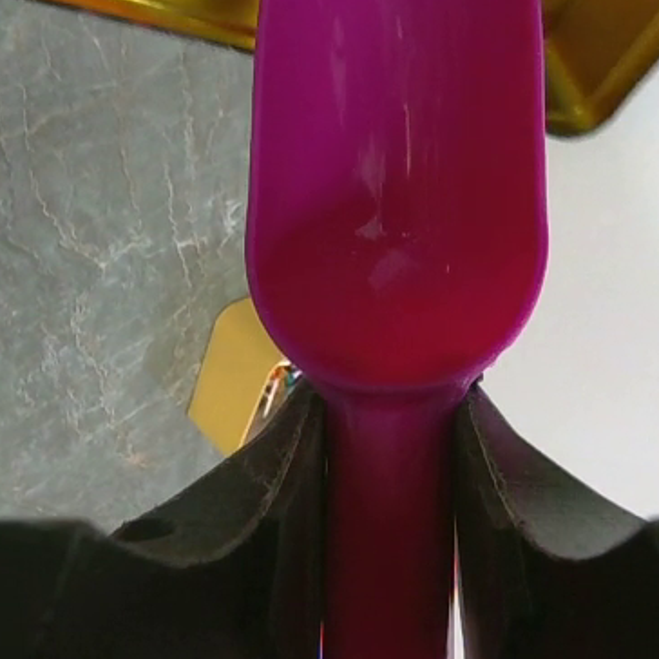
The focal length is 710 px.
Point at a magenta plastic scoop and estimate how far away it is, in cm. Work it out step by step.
Location: (397, 243)
Edges: (250, 284), (540, 284)
Apparent span = 540 − 250 = 290 px
Actual span ≈ 5.1 cm
Distance = focal length × actual span / apparent span = 710 × 5.1 / 290 = 12.5 cm
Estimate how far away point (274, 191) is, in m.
0.127
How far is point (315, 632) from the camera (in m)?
0.101
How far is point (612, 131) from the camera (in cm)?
55.6
